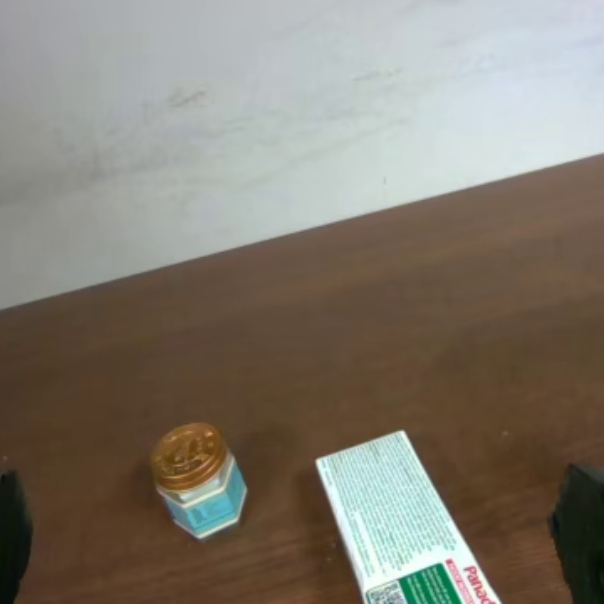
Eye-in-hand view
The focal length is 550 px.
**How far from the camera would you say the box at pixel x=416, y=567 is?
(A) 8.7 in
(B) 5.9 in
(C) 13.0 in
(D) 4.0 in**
A

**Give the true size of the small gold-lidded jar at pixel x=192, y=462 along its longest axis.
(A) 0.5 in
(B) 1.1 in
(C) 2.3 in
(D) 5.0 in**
C

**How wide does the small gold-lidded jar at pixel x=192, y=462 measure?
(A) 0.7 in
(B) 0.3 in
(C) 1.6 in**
C

